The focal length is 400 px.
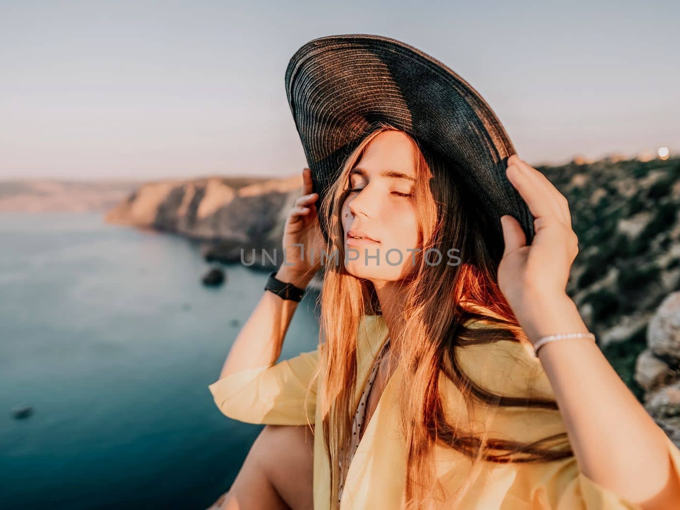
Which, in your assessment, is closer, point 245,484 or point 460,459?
point 460,459

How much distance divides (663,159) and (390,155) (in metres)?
29.8

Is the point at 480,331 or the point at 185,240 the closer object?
the point at 480,331

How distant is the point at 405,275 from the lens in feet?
4.45

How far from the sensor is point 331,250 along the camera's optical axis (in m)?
1.66

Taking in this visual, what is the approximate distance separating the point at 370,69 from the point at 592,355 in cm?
105

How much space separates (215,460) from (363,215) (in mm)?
12915

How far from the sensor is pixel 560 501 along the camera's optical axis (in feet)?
2.49

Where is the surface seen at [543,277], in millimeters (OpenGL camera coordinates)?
(401, -44, -781)

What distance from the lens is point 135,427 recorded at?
536 inches

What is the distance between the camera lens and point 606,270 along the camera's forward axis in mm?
10293

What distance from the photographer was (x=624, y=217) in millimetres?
12112

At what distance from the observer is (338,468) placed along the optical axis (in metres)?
1.38

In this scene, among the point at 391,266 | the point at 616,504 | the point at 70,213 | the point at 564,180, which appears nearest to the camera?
the point at 616,504

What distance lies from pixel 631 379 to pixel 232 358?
15.2 ft

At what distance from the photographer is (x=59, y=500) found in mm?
10424

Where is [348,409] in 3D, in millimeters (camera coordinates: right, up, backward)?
(32, -563, -1458)

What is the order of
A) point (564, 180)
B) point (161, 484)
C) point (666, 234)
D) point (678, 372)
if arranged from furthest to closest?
point (564, 180) → point (161, 484) → point (666, 234) → point (678, 372)

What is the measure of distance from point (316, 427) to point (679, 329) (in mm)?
3648

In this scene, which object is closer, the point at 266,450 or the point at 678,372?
the point at 266,450

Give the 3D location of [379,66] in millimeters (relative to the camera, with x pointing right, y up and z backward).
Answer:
(126, 598, -1267)

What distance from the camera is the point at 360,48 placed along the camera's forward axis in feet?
4.14

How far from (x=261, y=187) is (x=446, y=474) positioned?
54945 mm
